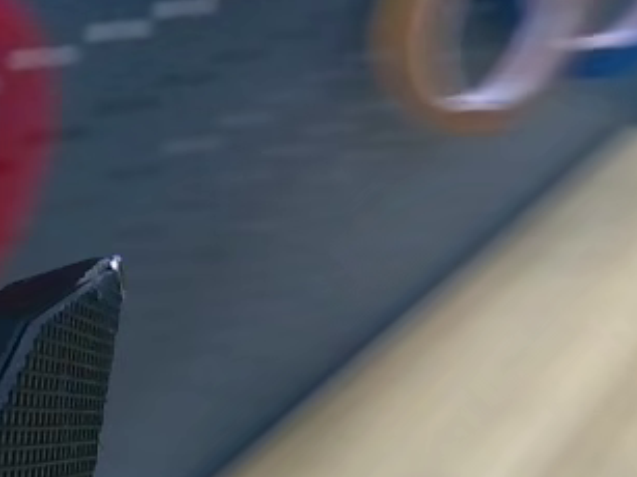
point (552, 372) observed depth (centimeters):
43.6
estimated 3D distance, point (476, 291) to point (565, 316) (centimeters):
5.2
farther of point (40, 341) and point (451, 301):
point (451, 301)
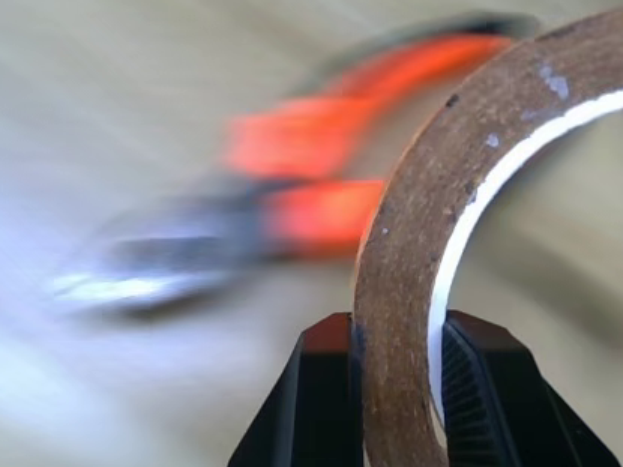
point (518, 304) observed depth (centimeters):
17.6
estimated 3D distance, point (269, 278) to point (518, 304) (centimeters):
7.6
farther of point (42, 434) and point (239, 74):
point (239, 74)
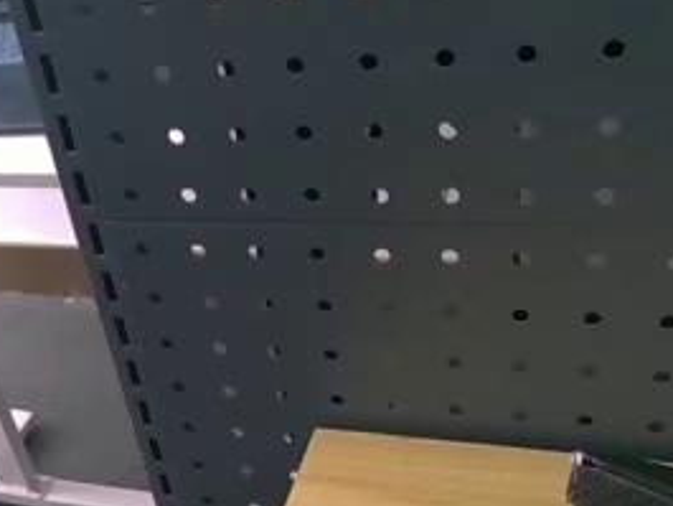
point (273, 44) observed depth (centimeters):
35.3
estimated 3D distance, point (399, 265) to point (501, 222) (centimeters):
4.3
farther of point (399, 265) and point (575, 31):
point (399, 265)
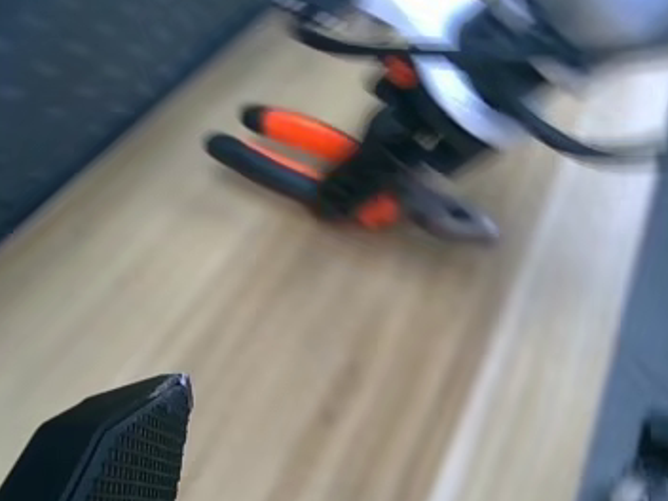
point (579, 52) observed depth (centimeters):
27.9
estimated 3D distance, point (424, 14) to point (579, 52) (centimeters):
6.4
farther of point (236, 103) and point (194, 259):
point (236, 103)
